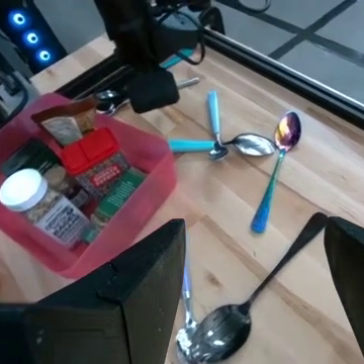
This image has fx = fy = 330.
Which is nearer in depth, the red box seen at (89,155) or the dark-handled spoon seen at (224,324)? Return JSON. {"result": "dark-handled spoon"}
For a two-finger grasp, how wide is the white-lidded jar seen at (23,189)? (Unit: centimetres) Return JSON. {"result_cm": 4.0}
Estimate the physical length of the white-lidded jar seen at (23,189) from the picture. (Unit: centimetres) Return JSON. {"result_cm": 10.5}
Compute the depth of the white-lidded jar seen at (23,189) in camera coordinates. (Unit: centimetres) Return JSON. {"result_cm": 32.7}
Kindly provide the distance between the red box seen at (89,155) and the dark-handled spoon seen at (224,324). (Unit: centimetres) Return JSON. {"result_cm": 23.6}
